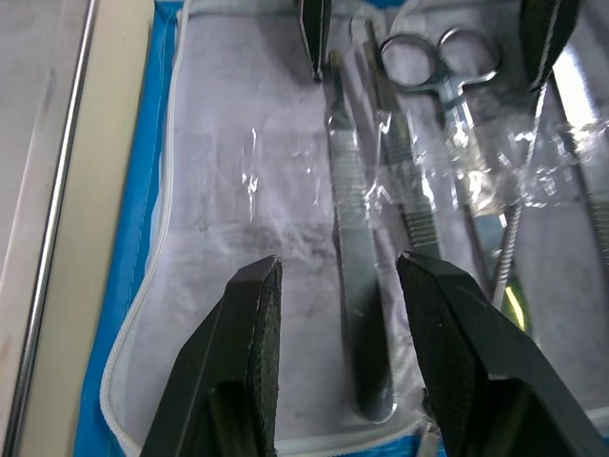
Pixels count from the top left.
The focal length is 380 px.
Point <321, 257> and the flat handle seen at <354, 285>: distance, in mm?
13 millimetres
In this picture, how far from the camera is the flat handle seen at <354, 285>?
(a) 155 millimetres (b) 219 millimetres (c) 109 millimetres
c
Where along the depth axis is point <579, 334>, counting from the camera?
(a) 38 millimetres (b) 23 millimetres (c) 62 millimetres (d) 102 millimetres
d
